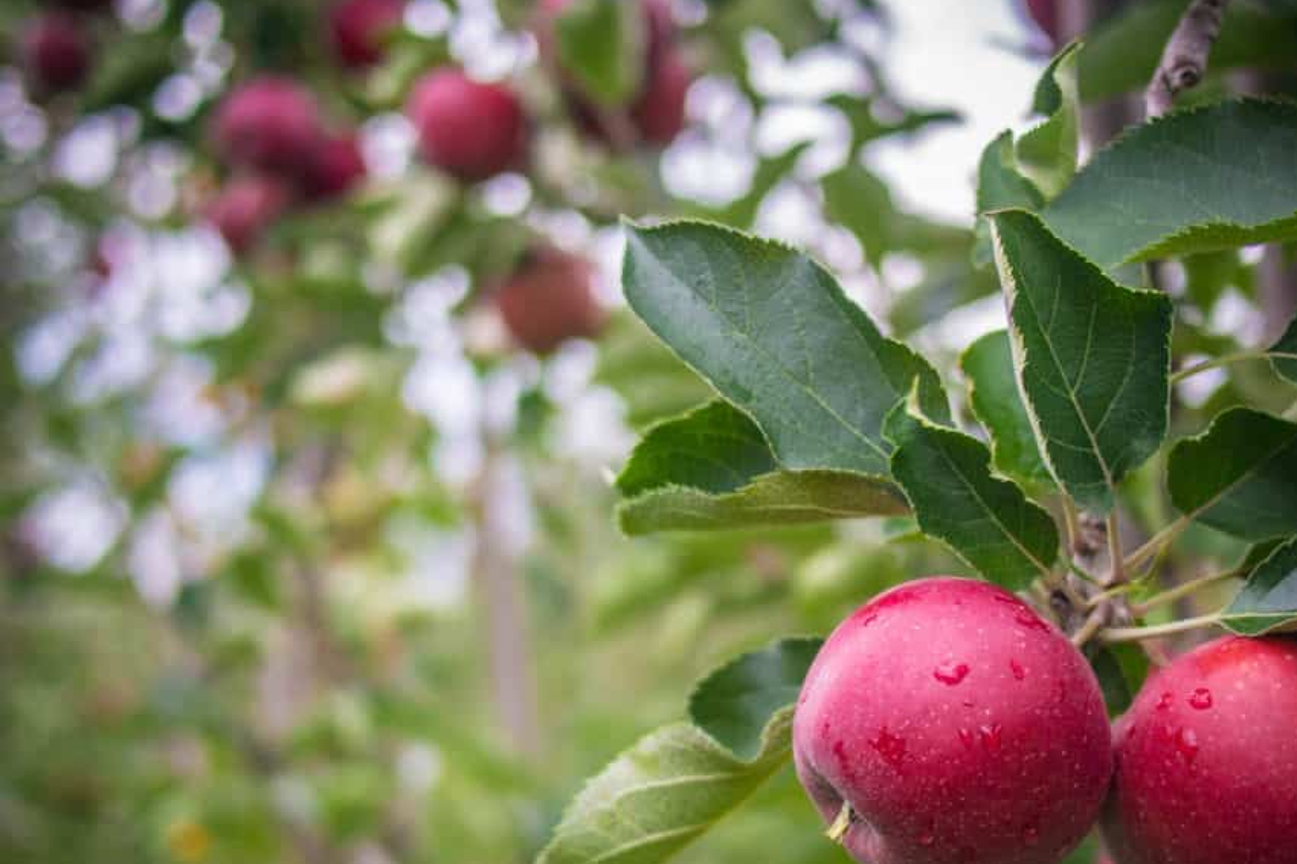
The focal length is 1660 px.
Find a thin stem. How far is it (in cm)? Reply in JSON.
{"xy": [1155, 629], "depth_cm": 39.1}
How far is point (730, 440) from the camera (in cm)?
40.3
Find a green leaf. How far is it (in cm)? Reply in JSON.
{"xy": [1258, 183], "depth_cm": 37.6}
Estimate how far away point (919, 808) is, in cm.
35.5
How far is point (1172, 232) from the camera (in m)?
0.37
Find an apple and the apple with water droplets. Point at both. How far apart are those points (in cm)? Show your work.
Apple: at (952, 741), depth: about 35.3 cm
Apple with water droplets: at (1264, 789), depth: about 35.9 cm
Offset in the image plane: about 6.9 cm
Depth offset = 35.9 - 35.3 = 0.6 cm
Straight-line distance = sqrt(offset in the image plane^2 + depth offset^2) = sqrt(6.9^2 + 0.6^2) = 6.9 cm
